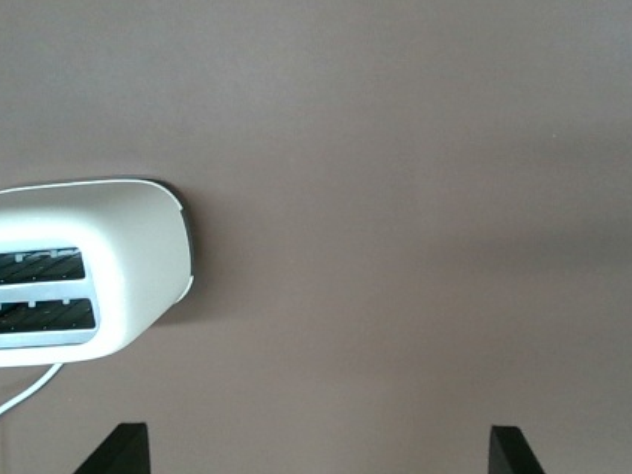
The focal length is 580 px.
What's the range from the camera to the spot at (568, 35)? approx. 20.7 in
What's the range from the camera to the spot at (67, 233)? approx. 18.1 in
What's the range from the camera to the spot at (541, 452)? approx. 24.7 in
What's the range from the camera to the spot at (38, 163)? approx. 24.1 in
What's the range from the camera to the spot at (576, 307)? approx. 23.0 in
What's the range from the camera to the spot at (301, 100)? approx. 22.3 in
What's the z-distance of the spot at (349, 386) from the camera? approx. 24.9 in
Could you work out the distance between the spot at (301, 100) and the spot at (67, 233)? approx. 9.7 in
